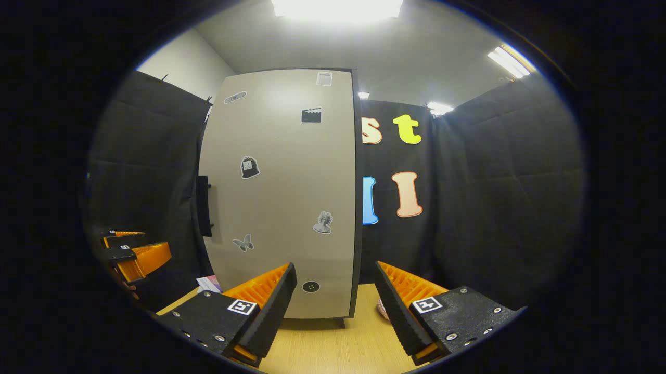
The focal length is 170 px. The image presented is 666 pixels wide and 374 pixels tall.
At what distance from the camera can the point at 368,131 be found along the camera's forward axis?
991 millimetres

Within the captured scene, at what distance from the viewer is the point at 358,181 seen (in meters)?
0.339

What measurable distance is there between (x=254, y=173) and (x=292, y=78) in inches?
11.20

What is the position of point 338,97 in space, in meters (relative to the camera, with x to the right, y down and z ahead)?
(0.010, -0.247, 0.331)

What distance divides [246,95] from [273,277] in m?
0.419

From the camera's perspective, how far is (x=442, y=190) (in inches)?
34.51

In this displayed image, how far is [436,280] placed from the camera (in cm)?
77.1

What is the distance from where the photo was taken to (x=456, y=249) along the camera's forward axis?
0.705 metres

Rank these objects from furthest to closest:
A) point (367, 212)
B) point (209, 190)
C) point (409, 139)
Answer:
point (409, 139) > point (367, 212) > point (209, 190)

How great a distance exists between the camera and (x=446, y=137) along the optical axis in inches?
34.84

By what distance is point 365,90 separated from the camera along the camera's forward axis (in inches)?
43.30

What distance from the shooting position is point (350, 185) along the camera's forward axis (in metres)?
0.335

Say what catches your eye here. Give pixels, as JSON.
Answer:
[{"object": "handle", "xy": [202, 205]}]

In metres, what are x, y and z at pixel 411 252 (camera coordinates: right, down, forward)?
(0.451, 0.408, 0.832)

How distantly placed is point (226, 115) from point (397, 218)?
925 mm

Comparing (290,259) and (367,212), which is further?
(367,212)

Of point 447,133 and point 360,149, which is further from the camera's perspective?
point 447,133

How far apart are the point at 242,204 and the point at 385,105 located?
1216 millimetres
